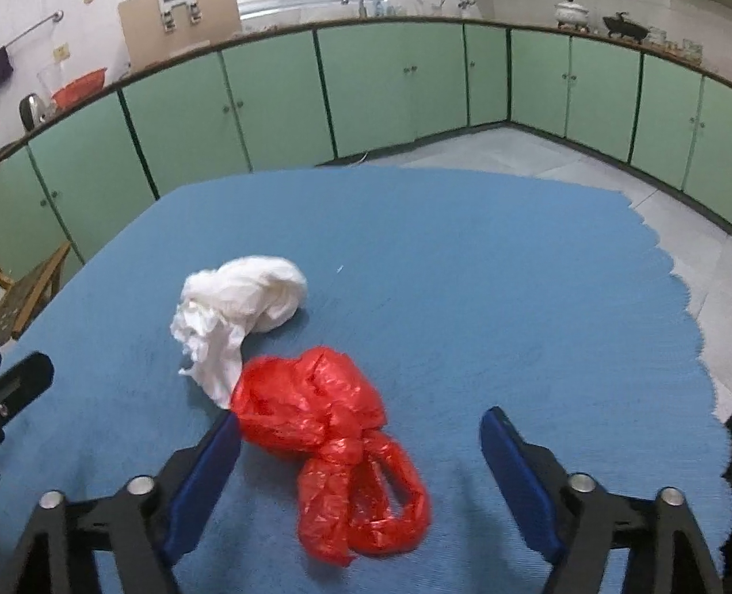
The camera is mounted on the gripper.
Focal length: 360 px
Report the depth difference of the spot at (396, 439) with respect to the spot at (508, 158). -1.56 metres
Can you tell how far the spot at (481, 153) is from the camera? 1.77 metres
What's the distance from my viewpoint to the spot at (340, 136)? 1.65 metres
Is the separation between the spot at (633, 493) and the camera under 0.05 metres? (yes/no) no
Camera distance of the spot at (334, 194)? 0.33 metres
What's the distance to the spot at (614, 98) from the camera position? 1.40 metres
